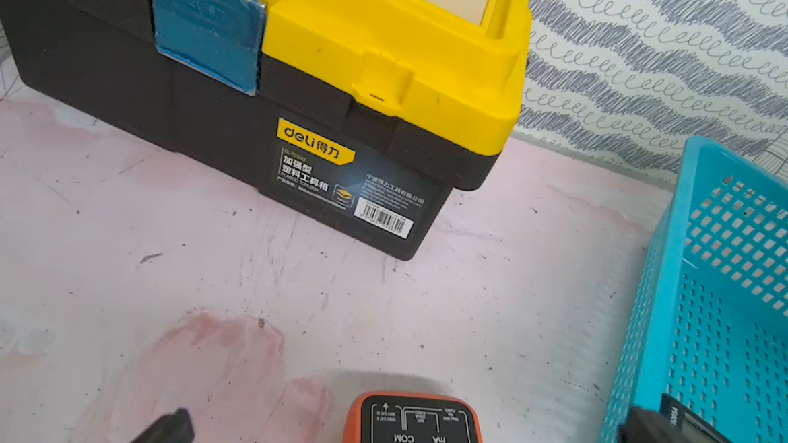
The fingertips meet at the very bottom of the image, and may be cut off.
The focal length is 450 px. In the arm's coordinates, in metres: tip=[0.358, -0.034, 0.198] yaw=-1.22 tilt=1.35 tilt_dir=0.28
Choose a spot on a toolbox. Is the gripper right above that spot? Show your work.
Toolbox: at (230, 7)
Going straight down, the gripper lands: below the image
Offset right in the image ≈ -0.093 m
Offset up in the image ≈ 0.201 m
Image right, in the arm's axes = (cos(yaw), sin(yaw)) = (cos(-1.22), sin(-1.22)) = (0.344, -0.939)
Image up, in the arm's axes = (-sin(yaw), cos(yaw)) = (0.939, 0.344)
Move = offset right × image right + offset up × image up = -0.093 × (0.344, -0.939) + 0.201 × (0.939, 0.344) = (0.157, 0.156) m
Target = tip + move = (0.358, -0.034) + (0.157, 0.156) = (0.515, 0.122) m
Distance to move = √(0.157² + 0.156²) = 0.221 m
Lined up (within 0.02 m)? 0.221 ≥ 0.02, so no
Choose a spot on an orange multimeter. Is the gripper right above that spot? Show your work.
Orange multimeter: at (419, 431)
Going straight down, the gripper lands: below the image
Offset right in the image ≈ 0.049 m
Offset up in the image ≈ 0.064 m
Image right, in the arm's axes = (cos(yaw), sin(yaw)) = (cos(-1.22), sin(-1.22)) = (0.344, -0.939)
Image up, in the arm's axes = (-sin(yaw), cos(yaw)) = (0.939, 0.344)
Move = offset right × image right + offset up × image up = 0.049 × (0.344, -0.939) + 0.064 × (0.939, 0.344) = (0.077, -0.024) m
Target = tip + move = (0.358, -0.034) + (0.077, -0.024) = (0.435, -0.058) m
Distance to move = √(0.077² + (-0.024)²) = 0.081 m
Lined up (within 0.02 m)? 0.081 ≥ 0.02, so no
